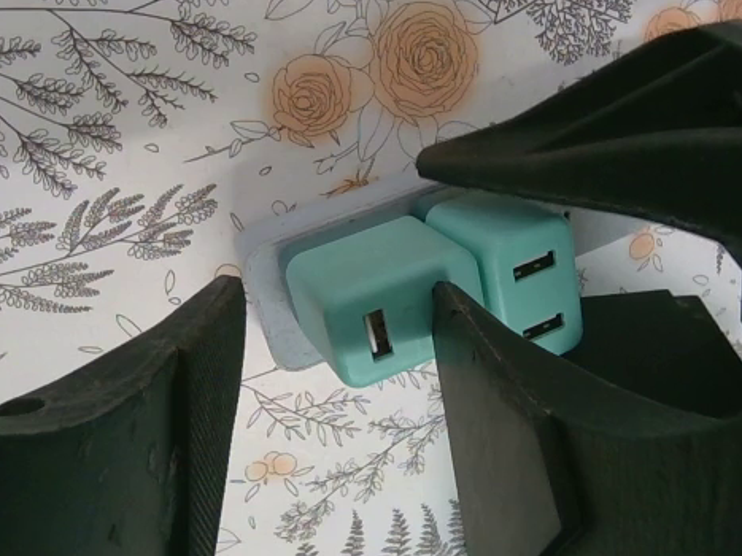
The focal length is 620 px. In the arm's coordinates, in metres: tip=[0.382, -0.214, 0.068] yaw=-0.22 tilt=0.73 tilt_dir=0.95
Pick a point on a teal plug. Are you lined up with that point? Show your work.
Teal plug: pixel (359, 288)
Going straight down, the gripper lands at: (336, 292)
Gap right in the picture ≈ 0.003 m
Gap up in the picture ≈ 0.003 m
Picture right, in the arm's axes = (cos(yaw), sin(yaw)) = (cos(-0.22), sin(-0.22)) = (0.976, -0.218)
Picture up, in the arm's axes = (-sin(yaw), cos(yaw)) = (0.218, 0.976)
Move = gap right × picture right + gap up × picture up = 0.003 × (0.976, -0.218) + 0.003 × (0.218, 0.976) = (0.004, 0.002) m
New position = tip + move = (0.382, -0.214) + (0.004, 0.002) = (0.386, -0.212) m
Length of the move = √(0.004² + 0.002²) = 0.004 m
Lined up (within 0.02 m)? 0.004 < 0.02, so yes
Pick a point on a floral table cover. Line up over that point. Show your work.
Floral table cover: pixel (119, 46)
Going straight down, the gripper lands at: (336, 292)
Gap right in the picture ≈ -0.046 m
Gap up in the picture ≈ 0.060 m
Picture right, in the arm's axes = (cos(yaw), sin(yaw)) = (cos(-0.22), sin(-0.22)) = (0.976, -0.218)
Picture up, in the arm's axes = (-sin(yaw), cos(yaw)) = (0.218, 0.976)
Move = gap right × picture right + gap up × picture up = -0.046 × (0.976, -0.218) + 0.060 × (0.218, 0.976) = (-0.032, 0.069) m
New position = tip + move = (0.382, -0.214) + (-0.032, 0.069) = (0.350, -0.145) m
Length of the move = √((-0.032)² + 0.069²) = 0.076 m
Lined up to begin with (within 0.02 m)? 0.076 ≥ 0.02, so no
